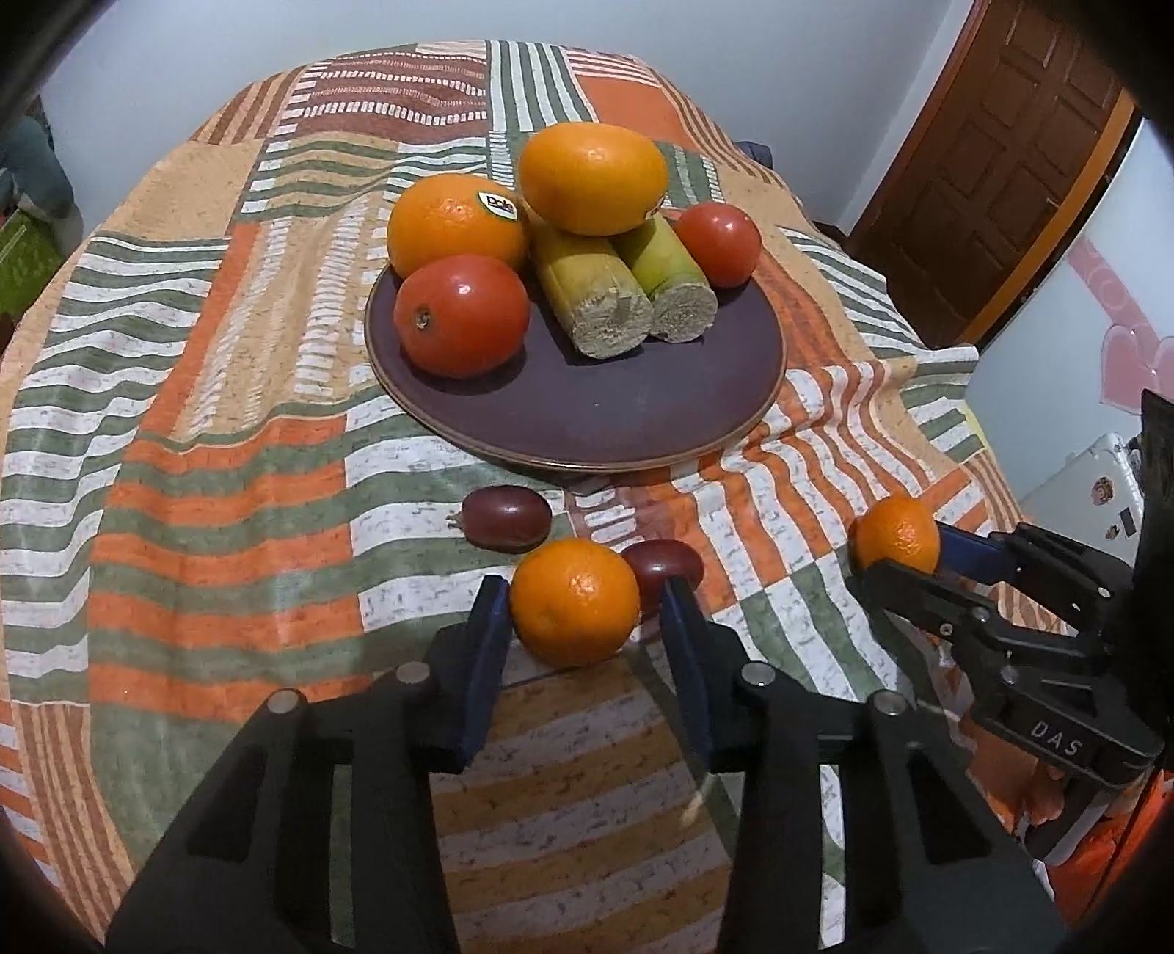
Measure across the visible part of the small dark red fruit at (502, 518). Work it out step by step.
Actual size: about 2.0 cm
Edges: (502, 485), (502, 551)
Size in the image = 551 - 485 = 66 px
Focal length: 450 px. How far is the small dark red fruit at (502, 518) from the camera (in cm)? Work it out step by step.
Depth = focal length * actual size / size in the image = 450 * 2.0 / 66 = 13.6 cm
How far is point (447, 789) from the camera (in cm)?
9.4
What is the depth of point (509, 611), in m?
0.11
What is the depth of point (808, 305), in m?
0.24
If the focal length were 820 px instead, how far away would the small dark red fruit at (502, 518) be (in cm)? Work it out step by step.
Depth = focal length * actual size / size in the image = 820 * 2.0 / 66 = 24.8 cm
